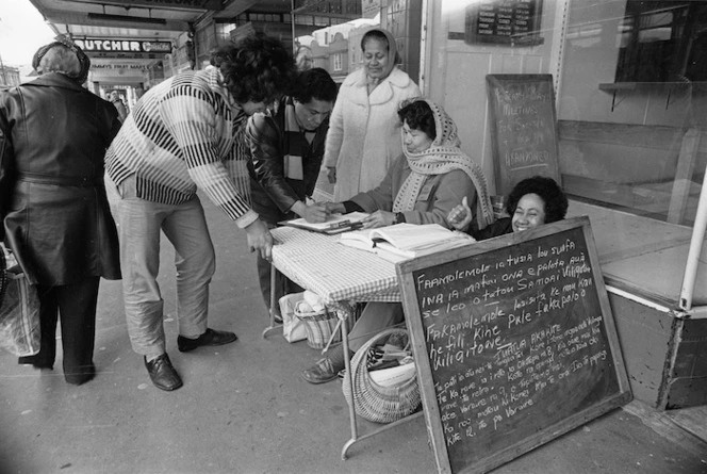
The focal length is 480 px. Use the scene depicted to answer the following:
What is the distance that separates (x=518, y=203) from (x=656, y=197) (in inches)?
60.1

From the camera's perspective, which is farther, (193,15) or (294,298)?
(193,15)

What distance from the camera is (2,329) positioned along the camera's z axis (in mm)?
2096

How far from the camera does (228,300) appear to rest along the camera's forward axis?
3.21 meters

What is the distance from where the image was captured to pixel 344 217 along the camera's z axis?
2244 mm

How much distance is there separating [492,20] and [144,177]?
8.25 feet

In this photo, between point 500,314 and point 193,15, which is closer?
point 500,314

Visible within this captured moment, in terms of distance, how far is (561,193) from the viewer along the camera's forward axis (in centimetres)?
206

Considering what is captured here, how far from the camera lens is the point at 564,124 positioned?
3635 millimetres

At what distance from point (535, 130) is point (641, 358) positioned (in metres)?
1.68

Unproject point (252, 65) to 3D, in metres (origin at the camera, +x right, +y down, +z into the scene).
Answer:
(-0.37, -0.63, 1.76)

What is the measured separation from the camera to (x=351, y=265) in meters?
1.70

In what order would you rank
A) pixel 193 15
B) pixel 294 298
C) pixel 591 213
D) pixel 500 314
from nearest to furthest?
pixel 500 314
pixel 294 298
pixel 591 213
pixel 193 15

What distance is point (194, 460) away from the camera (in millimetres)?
1753

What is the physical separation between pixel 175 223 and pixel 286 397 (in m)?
0.95

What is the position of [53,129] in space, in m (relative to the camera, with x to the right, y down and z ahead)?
(-1.26, -0.45, 2.03)

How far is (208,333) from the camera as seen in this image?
261 cm

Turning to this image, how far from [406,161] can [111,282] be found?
243 centimetres

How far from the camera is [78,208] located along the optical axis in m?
2.14

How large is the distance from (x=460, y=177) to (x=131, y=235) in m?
1.46

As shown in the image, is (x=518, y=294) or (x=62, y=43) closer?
(x=518, y=294)

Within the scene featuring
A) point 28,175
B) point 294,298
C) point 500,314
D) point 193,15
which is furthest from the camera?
point 193,15

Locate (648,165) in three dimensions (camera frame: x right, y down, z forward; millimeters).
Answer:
(1981, -478, 3230)
